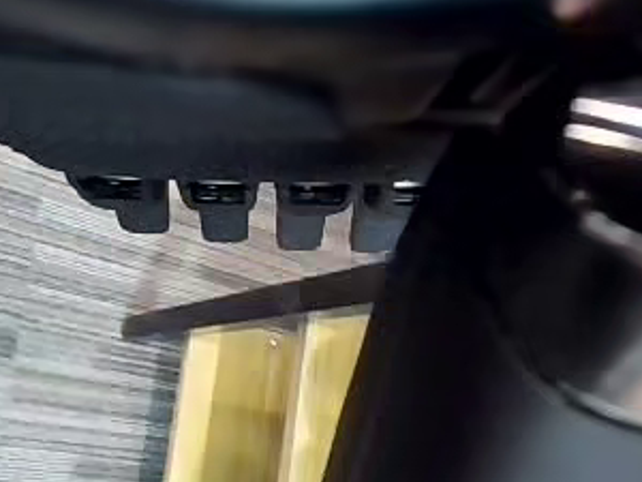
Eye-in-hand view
Q: does point (48,459) sit closer to the lens than point (255,264) does
A. No B. Yes
A: B
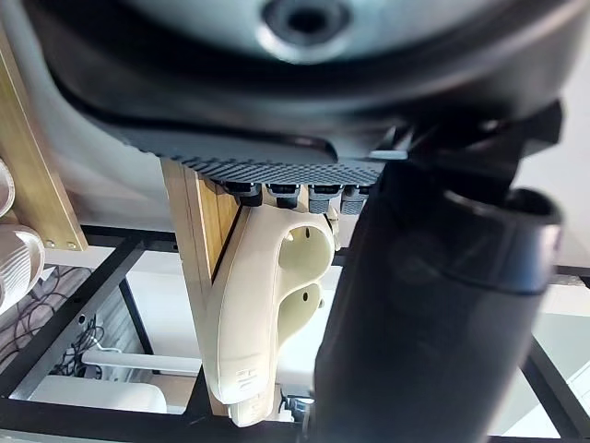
Q: does point (22,21) sit closer to the lens than point (322,419) does
A. No B. Yes
A: A
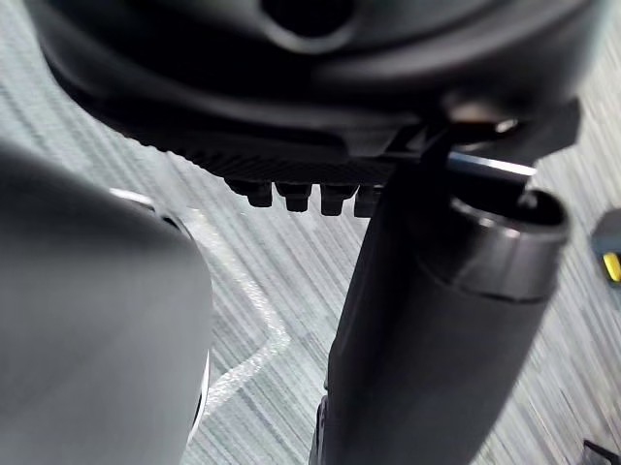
Q: does point (165,167) sit closer to the lens than point (573,411) does
A. No B. Yes
A: B
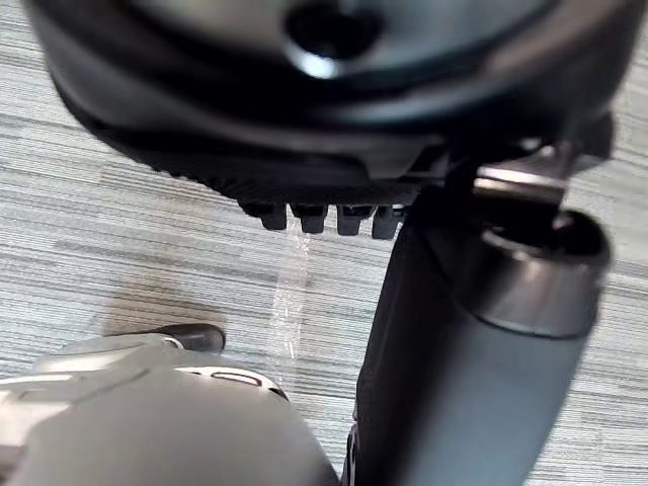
Q: does point (233,214) sit closer to the lens than point (393,45) does
A. No B. Yes
A: A
